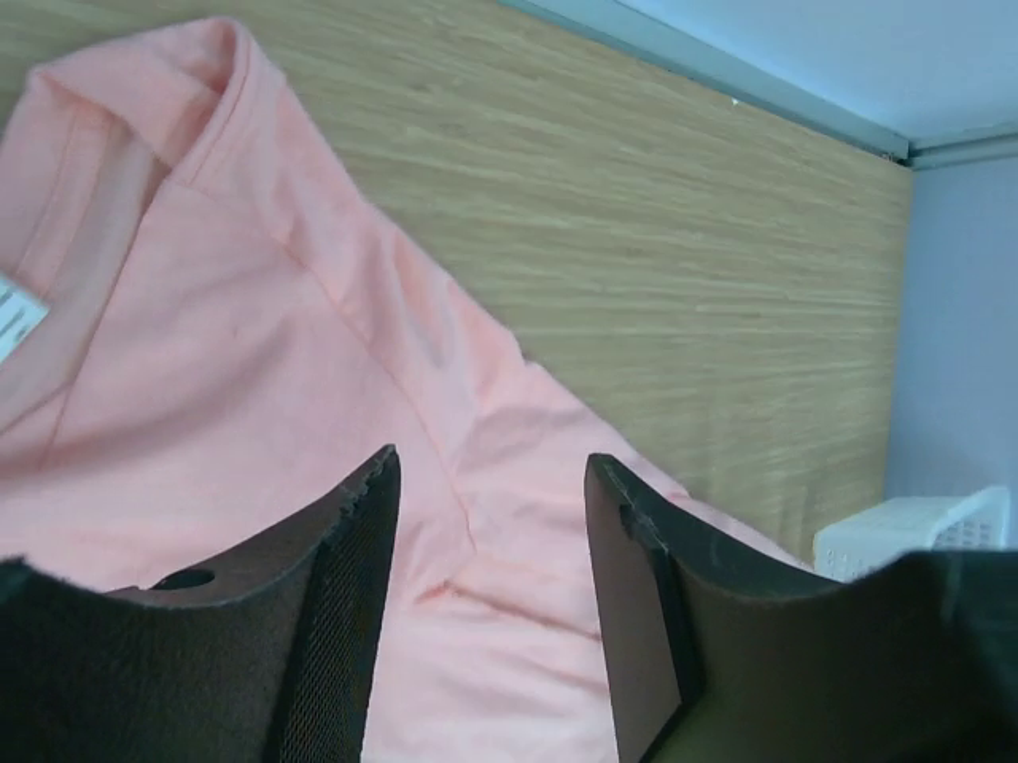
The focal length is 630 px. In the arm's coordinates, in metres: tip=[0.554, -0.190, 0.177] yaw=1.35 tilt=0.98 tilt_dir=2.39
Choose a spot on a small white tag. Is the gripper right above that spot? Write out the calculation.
Small white tag: at (23, 310)
Where the gripper would land: (279, 403)
Error right in the picture: about -0.089 m
Error up in the picture: about 0.039 m
Picture right, in the arm's axes = (cos(yaw), sin(yaw)) = (cos(1.35), sin(1.35)) = (0.219, 0.976)
Picture up, in the arm's axes = (-sin(yaw), cos(yaw)) = (-0.976, 0.219)
Move = error right * picture right + error up * picture up = -0.089 * (0.219, 0.976) + 0.039 * (-0.976, 0.219) = (-0.058, -0.078) m
New position = tip + move = (0.554, -0.190) + (-0.058, -0.078) = (0.496, -0.268) m
Distance to move = sqrt((-0.058)^2 + (-0.078)^2) = 0.097 m
Lined up (within 0.02 m)? 0.097 >= 0.02, so no
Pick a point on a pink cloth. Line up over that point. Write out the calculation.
Pink cloth: at (248, 333)
Where the gripper would land: (279, 403)
Error right in the picture: about -0.013 m
Error up in the picture: about 0.031 m
Picture right, in the arm's axes = (cos(yaw), sin(yaw)) = (cos(1.35), sin(1.35)) = (0.219, 0.976)
Picture up, in the arm's axes = (-sin(yaw), cos(yaw)) = (-0.976, 0.219)
Move = error right * picture right + error up * picture up = -0.013 * (0.219, 0.976) + 0.031 * (-0.976, 0.219) = (-0.033, -0.006) m
New position = tip + move = (0.554, -0.190) + (-0.033, -0.006) = (0.521, -0.196) m
Distance to move = sqrt((-0.033)^2 + (-0.006)^2) = 0.034 m
Already lined up (within 0.02 m)? 0.034 >= 0.02, so no
